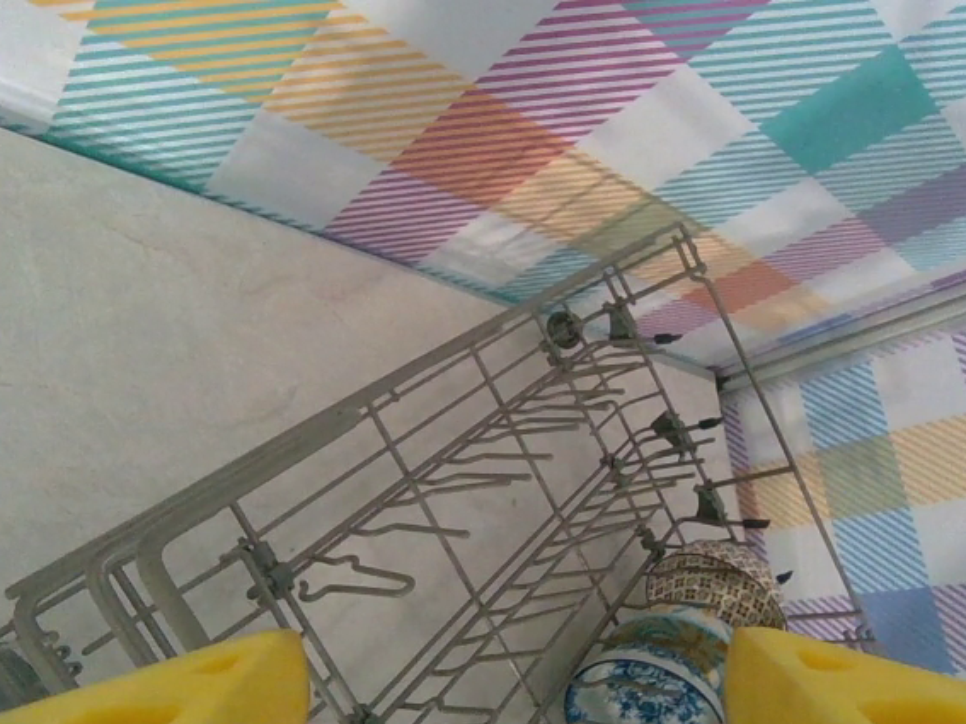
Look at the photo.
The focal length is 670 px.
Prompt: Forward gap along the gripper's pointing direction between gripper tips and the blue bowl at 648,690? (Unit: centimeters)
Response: 25.9

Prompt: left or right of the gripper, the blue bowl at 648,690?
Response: right

